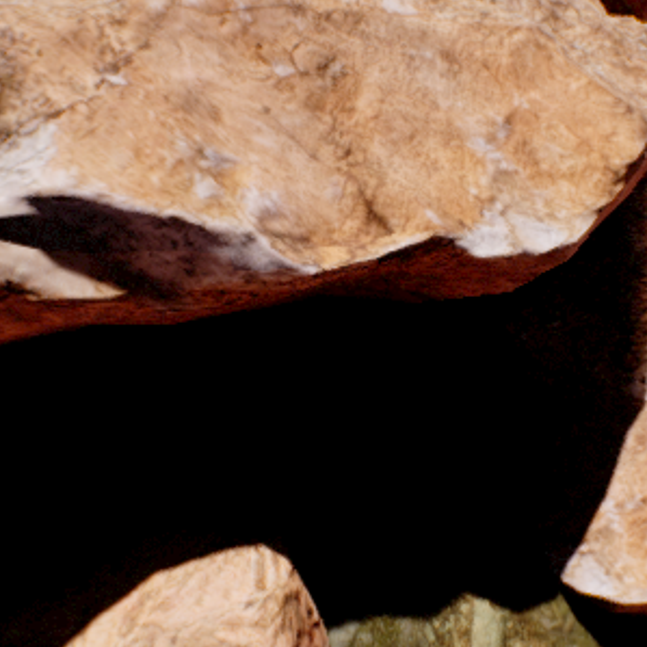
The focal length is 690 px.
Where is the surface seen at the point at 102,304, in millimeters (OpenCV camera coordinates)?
(-4308, -404, 14385)

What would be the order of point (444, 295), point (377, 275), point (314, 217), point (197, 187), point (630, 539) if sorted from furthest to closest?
point (630, 539)
point (444, 295)
point (377, 275)
point (314, 217)
point (197, 187)

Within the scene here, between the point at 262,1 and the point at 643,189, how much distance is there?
24479mm

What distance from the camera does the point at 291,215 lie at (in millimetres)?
16487

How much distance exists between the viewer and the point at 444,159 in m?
20.3

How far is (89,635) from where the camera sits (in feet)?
48.7

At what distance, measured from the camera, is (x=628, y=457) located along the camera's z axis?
2590cm

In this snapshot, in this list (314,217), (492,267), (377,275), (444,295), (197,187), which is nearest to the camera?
(197,187)

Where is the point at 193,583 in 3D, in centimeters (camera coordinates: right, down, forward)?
(-284, 587, 1611)

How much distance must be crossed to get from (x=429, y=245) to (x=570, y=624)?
14.8 m

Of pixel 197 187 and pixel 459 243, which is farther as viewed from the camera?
pixel 459 243

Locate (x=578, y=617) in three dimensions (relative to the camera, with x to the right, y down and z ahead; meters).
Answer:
(9.09, 10.35, 23.60)

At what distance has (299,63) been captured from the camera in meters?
20.6

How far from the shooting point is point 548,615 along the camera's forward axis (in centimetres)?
2291

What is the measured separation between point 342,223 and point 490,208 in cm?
479

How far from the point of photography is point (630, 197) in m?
35.5

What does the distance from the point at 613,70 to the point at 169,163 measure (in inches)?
888

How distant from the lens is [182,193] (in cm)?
1499

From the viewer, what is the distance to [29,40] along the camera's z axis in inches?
590

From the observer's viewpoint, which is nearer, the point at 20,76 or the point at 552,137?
the point at 20,76

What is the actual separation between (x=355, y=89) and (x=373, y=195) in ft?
15.5

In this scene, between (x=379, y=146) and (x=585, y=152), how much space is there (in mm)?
7190

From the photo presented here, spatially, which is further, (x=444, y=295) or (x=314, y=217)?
(x=444, y=295)
